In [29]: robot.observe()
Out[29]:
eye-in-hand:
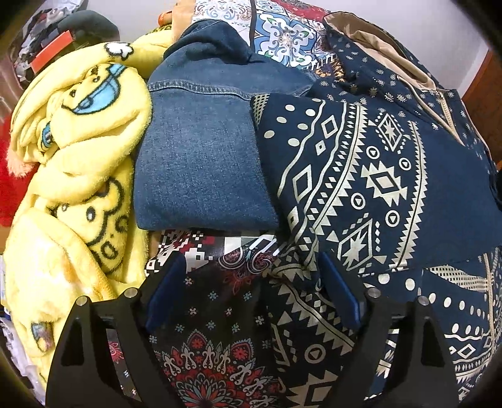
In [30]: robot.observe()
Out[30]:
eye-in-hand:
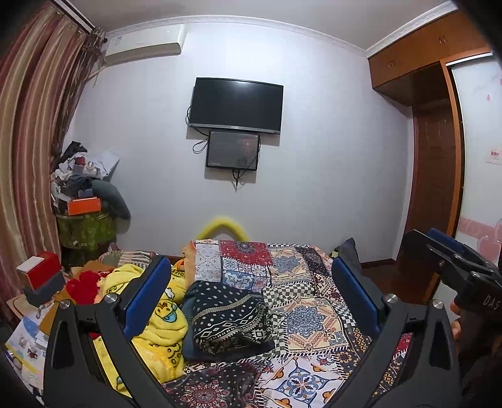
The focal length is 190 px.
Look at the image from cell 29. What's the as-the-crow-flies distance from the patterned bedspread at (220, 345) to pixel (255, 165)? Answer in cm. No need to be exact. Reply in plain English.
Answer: It comes to 12 cm.
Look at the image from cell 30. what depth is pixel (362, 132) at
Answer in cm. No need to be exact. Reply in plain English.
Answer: The camera is 165 cm from pixel (362, 132).
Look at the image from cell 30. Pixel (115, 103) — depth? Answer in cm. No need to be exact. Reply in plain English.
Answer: 129 cm.
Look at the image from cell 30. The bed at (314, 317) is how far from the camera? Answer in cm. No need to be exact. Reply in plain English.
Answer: About 47 cm.
